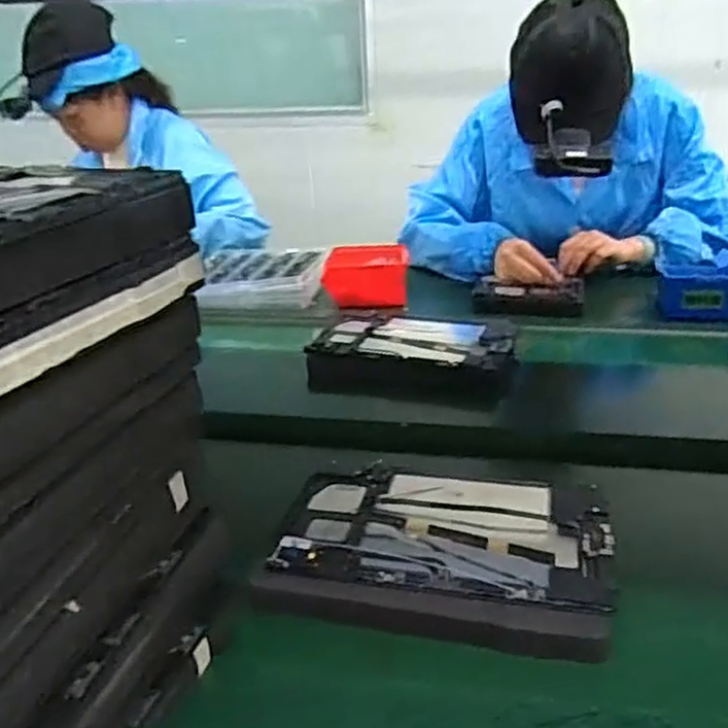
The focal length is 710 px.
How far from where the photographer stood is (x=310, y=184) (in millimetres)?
2207

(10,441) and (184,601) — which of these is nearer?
(10,441)

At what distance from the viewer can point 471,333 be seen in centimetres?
88.9

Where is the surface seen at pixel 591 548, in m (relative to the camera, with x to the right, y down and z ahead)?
(0.164, 0.133, 0.495)

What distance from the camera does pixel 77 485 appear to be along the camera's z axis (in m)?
0.30

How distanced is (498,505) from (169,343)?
1.011ft

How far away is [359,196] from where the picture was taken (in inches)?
86.31

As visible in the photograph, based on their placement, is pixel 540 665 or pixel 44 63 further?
pixel 44 63

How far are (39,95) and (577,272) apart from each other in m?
0.99

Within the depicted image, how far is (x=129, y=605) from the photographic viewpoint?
355 mm

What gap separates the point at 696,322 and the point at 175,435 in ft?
2.67

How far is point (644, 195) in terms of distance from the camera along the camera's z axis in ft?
3.82

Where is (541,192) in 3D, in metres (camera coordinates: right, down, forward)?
(0.289, -0.275, 1.188)

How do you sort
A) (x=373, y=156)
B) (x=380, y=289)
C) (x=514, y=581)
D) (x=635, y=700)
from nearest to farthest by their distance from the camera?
(x=635, y=700) → (x=514, y=581) → (x=380, y=289) → (x=373, y=156)

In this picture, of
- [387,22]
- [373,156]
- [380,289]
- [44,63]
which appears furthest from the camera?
[373,156]

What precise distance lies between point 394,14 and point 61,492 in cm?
184.8

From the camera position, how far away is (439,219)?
1216 mm

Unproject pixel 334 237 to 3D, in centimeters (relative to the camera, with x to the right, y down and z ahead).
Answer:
(-9.2, -38.5, 226.6)

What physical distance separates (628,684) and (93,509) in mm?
317

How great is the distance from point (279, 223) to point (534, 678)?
2.00 meters

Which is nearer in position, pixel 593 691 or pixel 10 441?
pixel 10 441

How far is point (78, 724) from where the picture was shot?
12.42 inches

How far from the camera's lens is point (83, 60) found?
1338 millimetres
